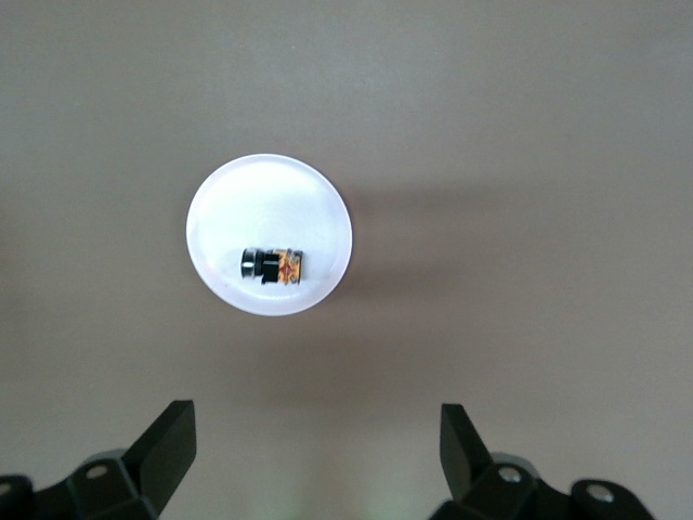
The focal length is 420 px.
lens-to-spot at pixel (336, 225) distance - 479 millimetres
lens-to-spot at pixel (387, 165) distance - 463 millimetres
lens-to-spot at pixel (370, 381) distance - 538 millimetres
distance camera to the spot at pixel (107, 477) - 104 millimetres
